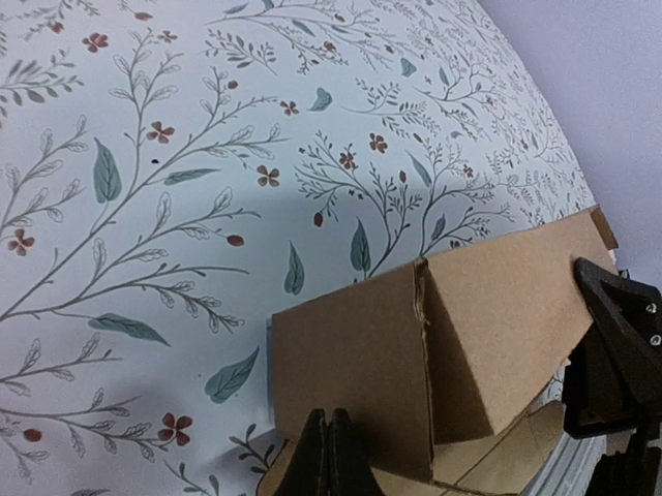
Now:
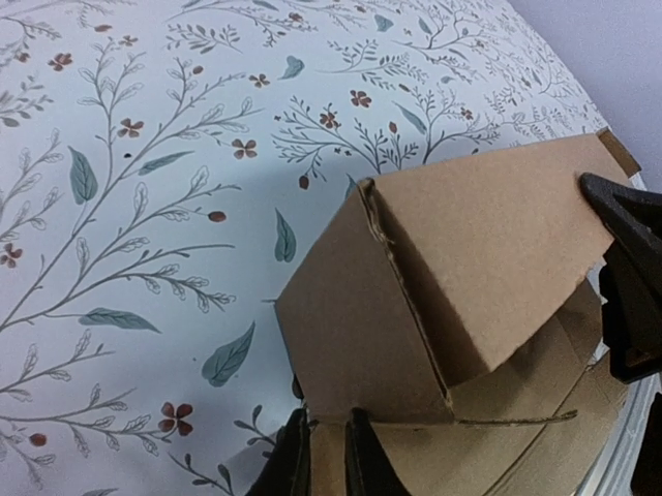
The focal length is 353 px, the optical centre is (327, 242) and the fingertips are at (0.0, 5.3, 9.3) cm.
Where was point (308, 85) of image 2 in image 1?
[333, 121]
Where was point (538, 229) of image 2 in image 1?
[539, 312]
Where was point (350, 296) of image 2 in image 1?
[368, 350]
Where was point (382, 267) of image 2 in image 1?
[412, 340]
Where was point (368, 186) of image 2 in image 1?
[421, 265]
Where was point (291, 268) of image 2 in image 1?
[297, 300]
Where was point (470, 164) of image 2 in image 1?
[495, 248]
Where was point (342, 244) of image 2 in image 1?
[374, 304]
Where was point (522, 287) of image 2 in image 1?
[524, 365]
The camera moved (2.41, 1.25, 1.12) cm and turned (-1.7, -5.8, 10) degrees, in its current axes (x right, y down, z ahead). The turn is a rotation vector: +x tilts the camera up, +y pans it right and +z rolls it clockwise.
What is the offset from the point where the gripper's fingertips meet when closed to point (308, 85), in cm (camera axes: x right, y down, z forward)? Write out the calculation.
Match in image 1: (333, 121)
Lens distortion: small
With the camera's turn undone = (333, 121) rotated by (1.7, 5.8, -10) degrees = (347, 106)
Parallax in x = 347 - 308 = 39 px
Pixels from centre = 347 - 327 = 20 px
Depth = (focal length × move right - pixels from centre × move ahead) / parallax = (353 × 2.41 - 20 × 1.12) / 39 = (850.73 - 22.4) / 39 = 828.33 / 39 = 21.2 cm
Right of the camera ≈ -1.2 cm
Down from the camera ≈ -10.2 cm
Offset = (right, down, depth) - fingertips = (-1.2, -10.2, 21.2) - (0.0, 5.3, 9.3) = (-1.2, -15.5, 11.9) cm
Between the fingers? no
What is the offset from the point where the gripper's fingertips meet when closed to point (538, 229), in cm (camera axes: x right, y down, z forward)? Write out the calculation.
Match in image 1: (539, 312)
Lens distortion: too large to triangulate
Estimated depth ≈ 8.8 cm
Right of the camera ≈ 5.9 cm
Down from the camera ≈ -0.4 cm
Offset = (right, down, depth) - fingertips = (5.9, -0.4, 8.8) - (0.0, 5.3, 9.3) = (5.9, -5.7, -0.5) cm
Between the fingers? no
